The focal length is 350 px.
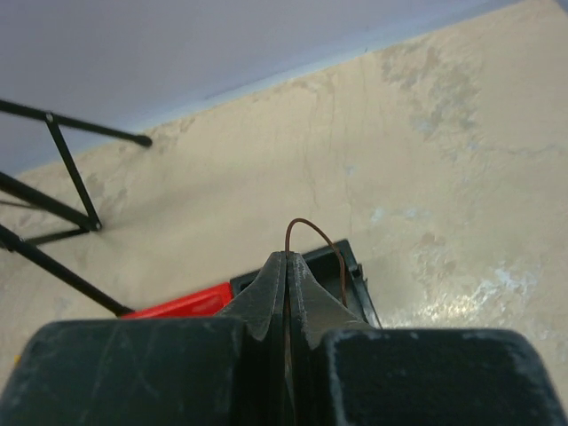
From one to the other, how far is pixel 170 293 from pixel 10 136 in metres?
0.388

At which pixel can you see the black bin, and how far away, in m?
(361, 288), 0.306 m

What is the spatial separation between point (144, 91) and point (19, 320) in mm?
364

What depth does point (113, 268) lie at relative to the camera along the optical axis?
0.463 m

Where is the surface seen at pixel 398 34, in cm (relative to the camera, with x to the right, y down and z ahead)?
(15.8, -27.2, 51.2)

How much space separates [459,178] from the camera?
40.6cm

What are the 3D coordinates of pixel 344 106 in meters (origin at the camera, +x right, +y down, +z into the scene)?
(0.074, -0.155, 0.480)

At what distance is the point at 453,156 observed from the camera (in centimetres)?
41.8

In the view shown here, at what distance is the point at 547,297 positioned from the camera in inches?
13.42

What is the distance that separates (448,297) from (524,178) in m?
0.164

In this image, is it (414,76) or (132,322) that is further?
(414,76)

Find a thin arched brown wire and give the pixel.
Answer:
(322, 234)

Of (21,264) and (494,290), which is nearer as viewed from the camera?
(494,290)

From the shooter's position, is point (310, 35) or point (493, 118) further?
point (310, 35)

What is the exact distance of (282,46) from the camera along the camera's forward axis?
0.509m

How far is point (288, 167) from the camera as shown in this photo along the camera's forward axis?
463mm

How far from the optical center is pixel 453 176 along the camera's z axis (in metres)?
0.409

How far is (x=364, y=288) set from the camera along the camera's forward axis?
0.306m

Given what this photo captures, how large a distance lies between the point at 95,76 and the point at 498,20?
0.570 metres
